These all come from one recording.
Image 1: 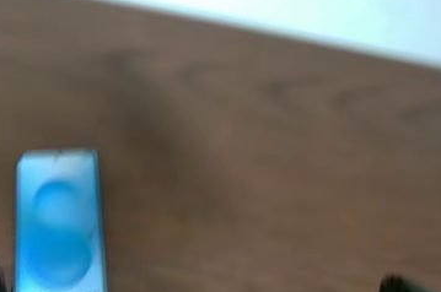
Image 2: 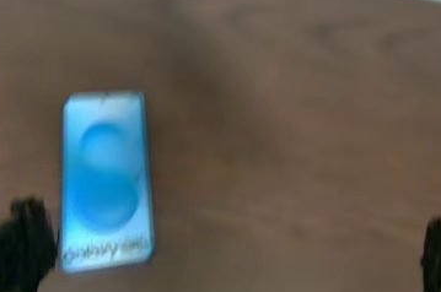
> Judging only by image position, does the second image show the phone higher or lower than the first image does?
higher
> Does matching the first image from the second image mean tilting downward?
no
